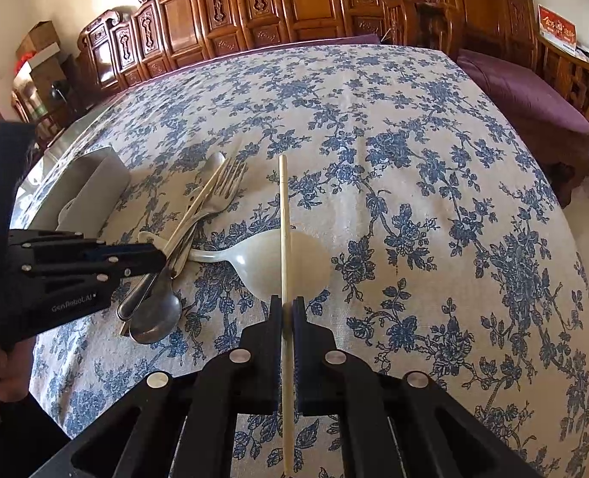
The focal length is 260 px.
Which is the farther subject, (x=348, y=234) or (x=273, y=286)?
(x=348, y=234)

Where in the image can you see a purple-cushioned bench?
[519,89]

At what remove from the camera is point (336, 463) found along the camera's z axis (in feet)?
0.349

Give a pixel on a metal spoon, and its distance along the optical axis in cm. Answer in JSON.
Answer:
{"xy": [156, 315], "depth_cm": 17.4}

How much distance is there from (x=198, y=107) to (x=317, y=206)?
1.087ft

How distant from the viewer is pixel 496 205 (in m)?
0.184

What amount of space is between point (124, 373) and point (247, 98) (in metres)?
0.400

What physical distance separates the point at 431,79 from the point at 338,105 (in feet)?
0.663

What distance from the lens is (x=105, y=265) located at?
0.429ft

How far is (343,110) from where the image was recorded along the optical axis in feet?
0.991

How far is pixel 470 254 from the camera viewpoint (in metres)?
0.165

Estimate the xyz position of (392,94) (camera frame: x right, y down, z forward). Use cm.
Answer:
(14.0, -20.6, 31.7)

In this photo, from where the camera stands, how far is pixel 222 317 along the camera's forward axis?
0.173 meters

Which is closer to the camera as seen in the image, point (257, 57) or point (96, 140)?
point (96, 140)

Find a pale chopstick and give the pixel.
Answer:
(284, 217)

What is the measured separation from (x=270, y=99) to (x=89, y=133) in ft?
1.876

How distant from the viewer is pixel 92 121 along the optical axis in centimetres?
60.7

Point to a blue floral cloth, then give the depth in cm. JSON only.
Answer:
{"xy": [417, 208], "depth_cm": 19.6}

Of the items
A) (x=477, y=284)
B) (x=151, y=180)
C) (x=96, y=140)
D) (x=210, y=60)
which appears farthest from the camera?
(x=210, y=60)

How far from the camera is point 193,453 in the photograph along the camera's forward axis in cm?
4.0

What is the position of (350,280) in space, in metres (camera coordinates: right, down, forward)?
(0.037, 0.028, 0.172)
